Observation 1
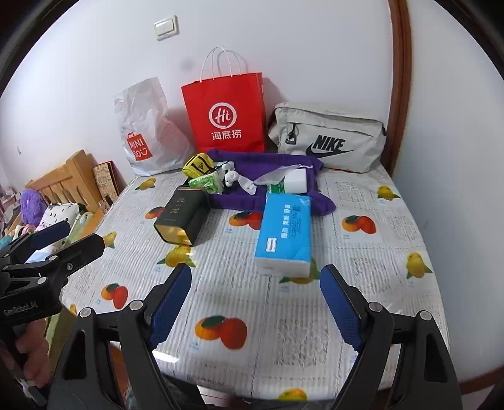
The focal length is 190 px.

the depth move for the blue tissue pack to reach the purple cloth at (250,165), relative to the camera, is farther
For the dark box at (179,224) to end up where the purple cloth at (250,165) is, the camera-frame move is 5 in right, 7 in up and 9 in forward.
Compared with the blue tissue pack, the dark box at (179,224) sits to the left in the photo.
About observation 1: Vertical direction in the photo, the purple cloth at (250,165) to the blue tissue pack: down.
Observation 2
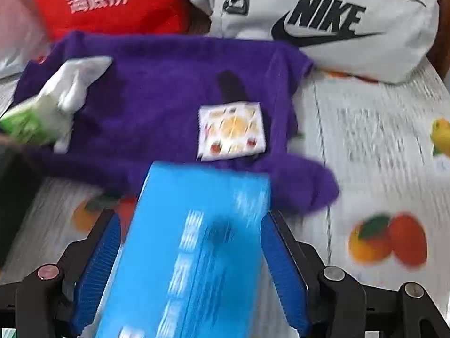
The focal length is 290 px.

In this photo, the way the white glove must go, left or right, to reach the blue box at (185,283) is right.
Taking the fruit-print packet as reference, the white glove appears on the left side in the photo.
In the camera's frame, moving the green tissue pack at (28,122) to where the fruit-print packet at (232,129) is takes 8 in right, 0 in down and 0 in forward.
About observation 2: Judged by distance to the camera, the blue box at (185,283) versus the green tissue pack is closer.
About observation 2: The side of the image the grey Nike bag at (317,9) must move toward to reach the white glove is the left.
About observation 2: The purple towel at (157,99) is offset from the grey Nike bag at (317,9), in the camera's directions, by 7 in left, 4 in down and 2 in forward.
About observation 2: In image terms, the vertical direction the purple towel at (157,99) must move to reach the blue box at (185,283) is down.
